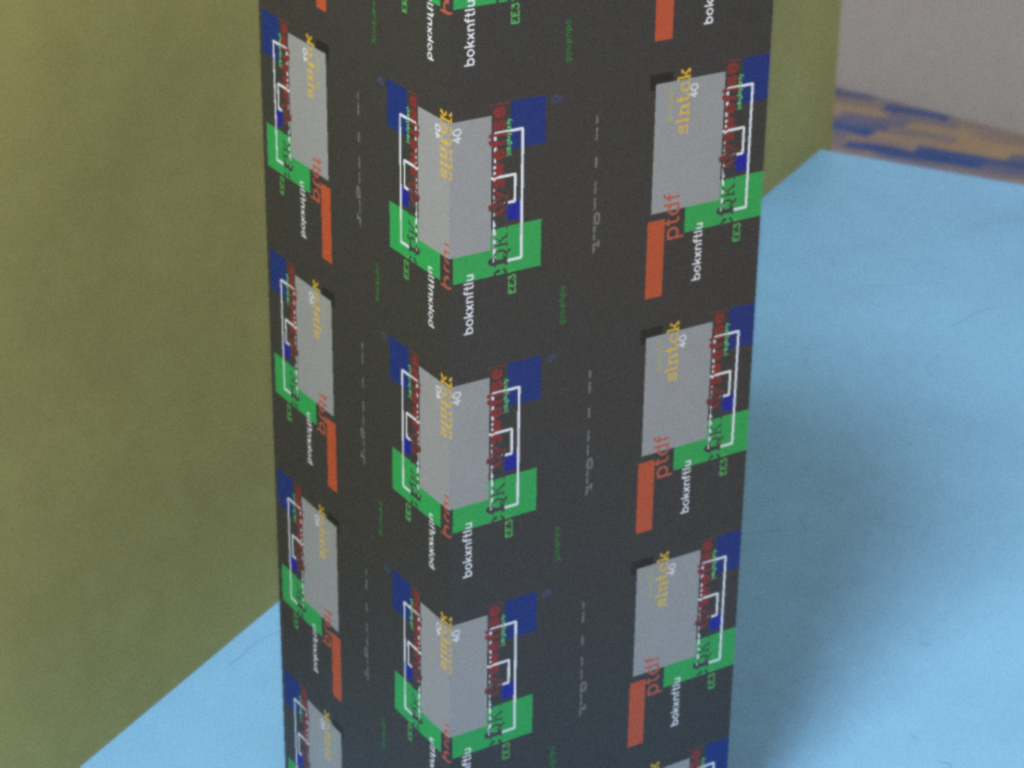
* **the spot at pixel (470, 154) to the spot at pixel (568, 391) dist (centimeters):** 6
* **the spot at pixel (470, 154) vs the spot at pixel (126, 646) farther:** spot at pixel (126, 646)
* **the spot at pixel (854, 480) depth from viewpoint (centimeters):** 68
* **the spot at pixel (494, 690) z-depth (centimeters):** 46
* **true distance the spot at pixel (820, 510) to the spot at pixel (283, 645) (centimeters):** 20
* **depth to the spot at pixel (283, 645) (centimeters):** 52
